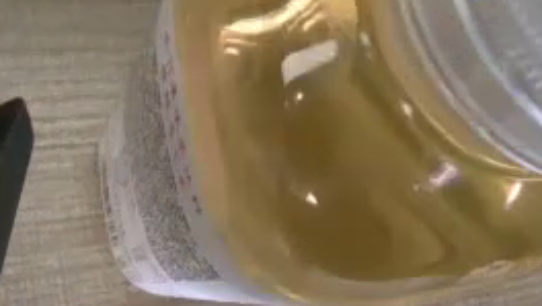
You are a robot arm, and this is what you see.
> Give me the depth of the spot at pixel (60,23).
Close to 0.222 m.
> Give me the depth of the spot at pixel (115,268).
Close to 0.207 m.
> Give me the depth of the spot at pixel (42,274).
Close to 0.199 m.
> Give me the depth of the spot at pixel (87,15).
Close to 0.225 m.
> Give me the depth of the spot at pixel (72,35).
Close to 0.222 m.
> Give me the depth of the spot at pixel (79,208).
Close to 0.208 m.
